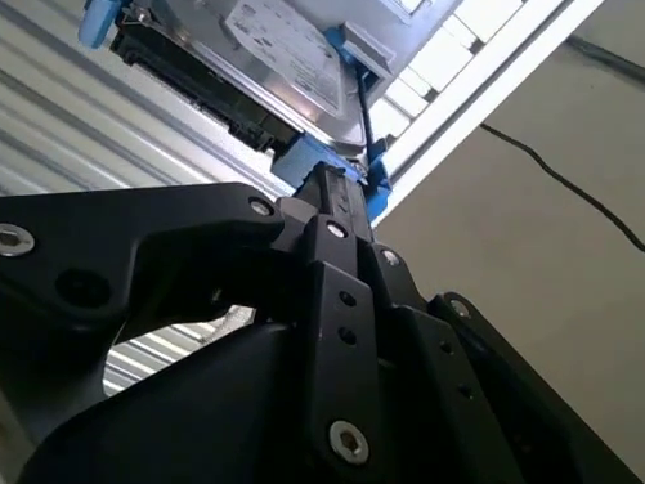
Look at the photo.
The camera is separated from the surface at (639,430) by 1.94m.
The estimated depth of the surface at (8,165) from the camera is 0.35m.
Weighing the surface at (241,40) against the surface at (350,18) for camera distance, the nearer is the surface at (241,40).
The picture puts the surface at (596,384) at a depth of 1.78m.
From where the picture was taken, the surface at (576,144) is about 1.23m away.
